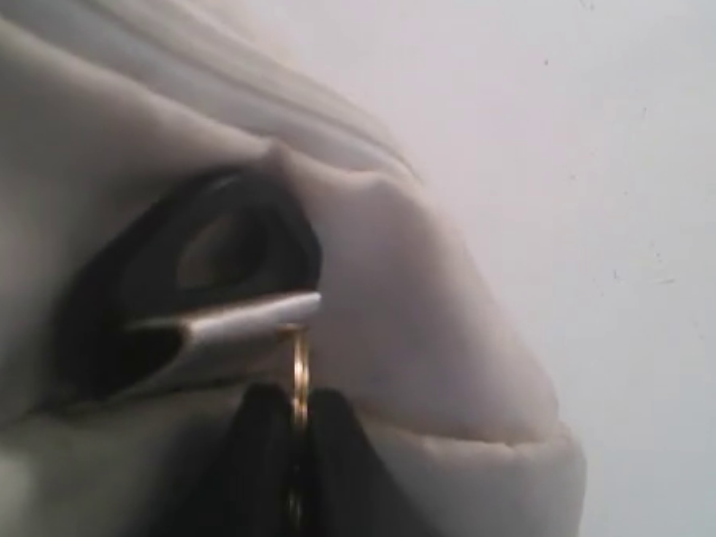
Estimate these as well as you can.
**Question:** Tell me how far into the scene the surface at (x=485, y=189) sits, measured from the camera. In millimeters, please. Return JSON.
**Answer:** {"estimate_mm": 378}

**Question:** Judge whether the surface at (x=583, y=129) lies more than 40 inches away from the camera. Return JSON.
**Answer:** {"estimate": false}

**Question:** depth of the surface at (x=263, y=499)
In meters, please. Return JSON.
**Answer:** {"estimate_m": 0.087}

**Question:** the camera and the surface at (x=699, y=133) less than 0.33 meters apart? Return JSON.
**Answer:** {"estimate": false}

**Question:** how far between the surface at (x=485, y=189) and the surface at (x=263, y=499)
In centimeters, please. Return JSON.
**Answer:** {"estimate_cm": 30.6}

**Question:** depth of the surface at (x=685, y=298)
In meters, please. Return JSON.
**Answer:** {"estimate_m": 0.494}

